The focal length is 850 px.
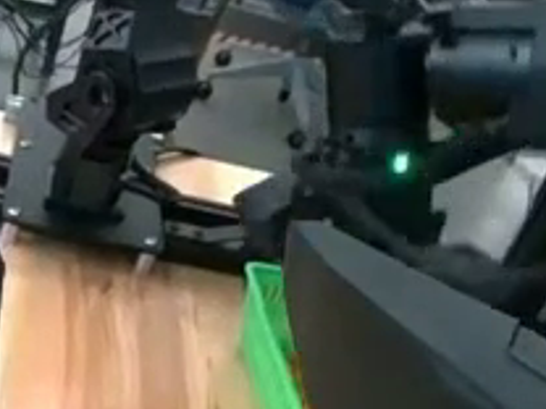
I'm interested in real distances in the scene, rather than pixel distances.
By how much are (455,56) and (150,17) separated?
0.227 metres

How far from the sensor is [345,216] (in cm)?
50.4

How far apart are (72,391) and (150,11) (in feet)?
0.867

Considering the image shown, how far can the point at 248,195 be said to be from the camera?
0.511m

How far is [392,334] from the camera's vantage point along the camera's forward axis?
84mm

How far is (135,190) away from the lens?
689mm

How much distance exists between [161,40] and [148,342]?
211mm

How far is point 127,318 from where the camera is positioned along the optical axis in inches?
23.72

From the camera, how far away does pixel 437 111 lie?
478 millimetres

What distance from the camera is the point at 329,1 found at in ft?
1.618

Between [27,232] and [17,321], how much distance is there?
3.69 inches

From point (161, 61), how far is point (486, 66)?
235mm

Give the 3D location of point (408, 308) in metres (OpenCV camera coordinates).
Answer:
(0.012, 0.010, 0.087)

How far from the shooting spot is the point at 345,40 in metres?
0.487

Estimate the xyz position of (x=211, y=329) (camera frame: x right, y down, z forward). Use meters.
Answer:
(-0.047, 0.089, 0.631)

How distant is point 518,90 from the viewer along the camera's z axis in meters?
0.450

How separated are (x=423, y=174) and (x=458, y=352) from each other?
1.423 feet

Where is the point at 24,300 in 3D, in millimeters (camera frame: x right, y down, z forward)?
(-171, 67, 576)
